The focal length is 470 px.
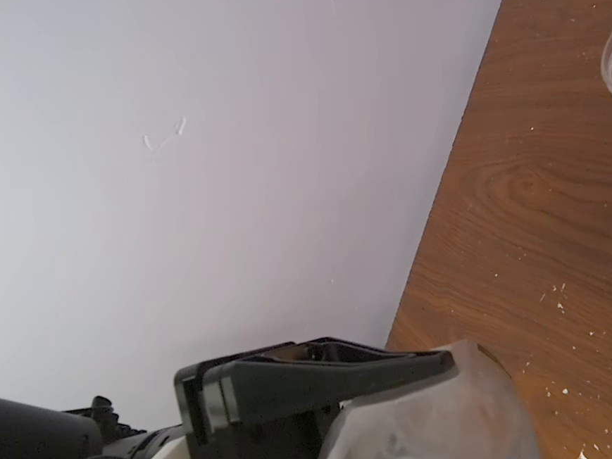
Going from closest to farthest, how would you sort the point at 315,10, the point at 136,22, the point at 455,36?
the point at 136,22
the point at 315,10
the point at 455,36

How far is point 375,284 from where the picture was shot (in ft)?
2.345

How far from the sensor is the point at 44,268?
0.593 meters

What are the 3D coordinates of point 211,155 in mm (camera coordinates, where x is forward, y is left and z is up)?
(627, 107, 80)

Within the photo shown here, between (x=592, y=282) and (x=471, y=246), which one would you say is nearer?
(x=592, y=282)

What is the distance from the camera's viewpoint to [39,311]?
1.965 ft

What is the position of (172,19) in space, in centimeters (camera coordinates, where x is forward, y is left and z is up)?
(59.8, 14.0, 21.2)

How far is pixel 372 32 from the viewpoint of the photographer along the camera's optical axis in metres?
0.660

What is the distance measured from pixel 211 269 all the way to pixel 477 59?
0.475 m

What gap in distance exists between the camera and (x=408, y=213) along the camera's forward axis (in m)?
0.712

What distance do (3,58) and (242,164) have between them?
0.804 ft

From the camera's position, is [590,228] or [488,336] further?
[488,336]

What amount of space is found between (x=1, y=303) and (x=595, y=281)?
617 millimetres

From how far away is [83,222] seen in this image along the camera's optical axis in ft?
1.963

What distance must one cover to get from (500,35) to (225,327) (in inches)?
19.61

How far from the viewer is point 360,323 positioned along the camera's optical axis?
716 millimetres

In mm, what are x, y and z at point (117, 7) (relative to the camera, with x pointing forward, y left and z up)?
(583, 191, 213)

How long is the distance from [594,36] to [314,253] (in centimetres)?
41.1

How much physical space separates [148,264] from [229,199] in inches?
4.83

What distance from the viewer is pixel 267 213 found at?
65.7 cm

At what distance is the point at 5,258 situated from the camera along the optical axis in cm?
58.2

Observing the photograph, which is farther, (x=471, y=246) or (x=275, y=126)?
(x=275, y=126)

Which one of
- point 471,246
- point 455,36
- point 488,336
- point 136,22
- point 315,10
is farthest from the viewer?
point 455,36
